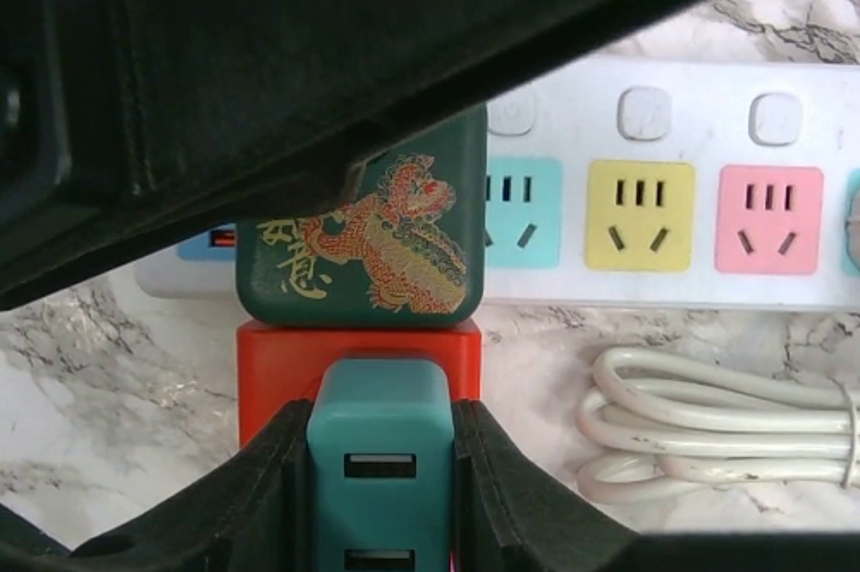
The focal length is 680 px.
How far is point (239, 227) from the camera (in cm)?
15.2
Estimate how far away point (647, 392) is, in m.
0.219
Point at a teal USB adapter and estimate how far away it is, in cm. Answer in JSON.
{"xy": [382, 418], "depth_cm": 11.7}
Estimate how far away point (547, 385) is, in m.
0.242
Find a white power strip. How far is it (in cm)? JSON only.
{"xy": [654, 182], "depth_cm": 21.1}
